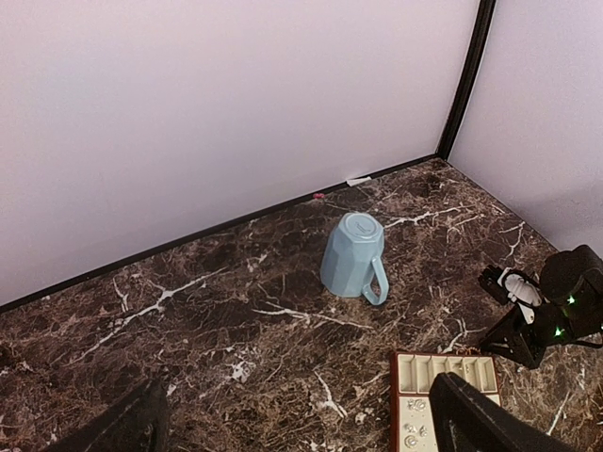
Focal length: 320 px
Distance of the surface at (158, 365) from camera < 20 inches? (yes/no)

Yes.

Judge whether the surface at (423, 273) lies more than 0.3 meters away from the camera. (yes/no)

Yes.

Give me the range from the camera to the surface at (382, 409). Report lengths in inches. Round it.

14 inches.

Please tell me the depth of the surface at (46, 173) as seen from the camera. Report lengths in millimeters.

346 millimeters.

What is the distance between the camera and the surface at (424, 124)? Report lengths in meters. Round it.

0.75 meters.

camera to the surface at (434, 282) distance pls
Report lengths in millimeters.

498 millimeters.

